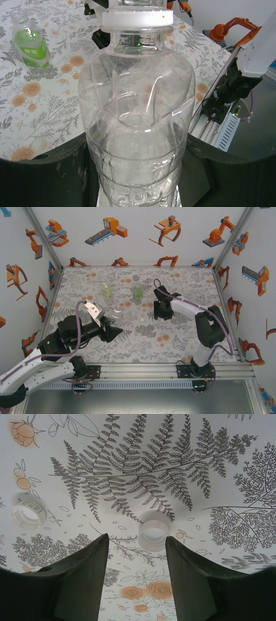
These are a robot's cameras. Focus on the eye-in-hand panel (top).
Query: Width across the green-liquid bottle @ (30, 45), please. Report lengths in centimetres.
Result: 6.5 centimeters
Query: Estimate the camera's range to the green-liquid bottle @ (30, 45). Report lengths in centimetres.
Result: 37.6 centimeters
